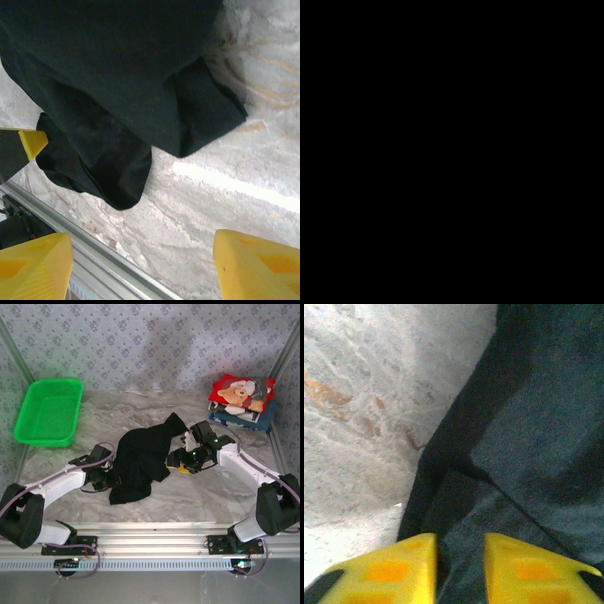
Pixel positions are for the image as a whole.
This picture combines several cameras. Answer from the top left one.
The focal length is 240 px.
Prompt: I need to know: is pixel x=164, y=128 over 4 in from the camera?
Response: Yes

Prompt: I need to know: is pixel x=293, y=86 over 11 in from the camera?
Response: No

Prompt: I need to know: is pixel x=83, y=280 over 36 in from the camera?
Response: No

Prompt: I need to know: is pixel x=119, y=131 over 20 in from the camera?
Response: No

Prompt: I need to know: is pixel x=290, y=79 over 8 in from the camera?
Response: No

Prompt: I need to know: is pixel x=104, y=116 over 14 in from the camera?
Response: No

